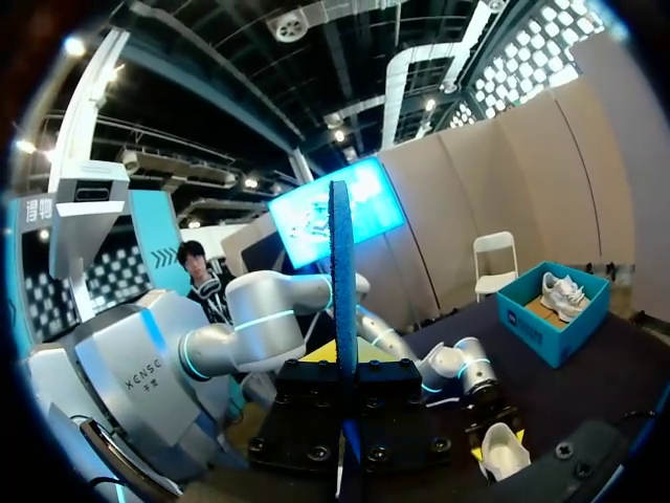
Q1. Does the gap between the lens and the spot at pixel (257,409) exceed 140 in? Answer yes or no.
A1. no

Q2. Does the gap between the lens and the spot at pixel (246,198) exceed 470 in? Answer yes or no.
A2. no

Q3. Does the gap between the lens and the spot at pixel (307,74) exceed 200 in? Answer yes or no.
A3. no

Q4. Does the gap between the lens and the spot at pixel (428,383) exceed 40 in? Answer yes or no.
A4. no

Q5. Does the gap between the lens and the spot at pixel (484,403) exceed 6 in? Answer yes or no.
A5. yes

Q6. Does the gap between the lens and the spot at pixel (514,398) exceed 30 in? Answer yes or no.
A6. no

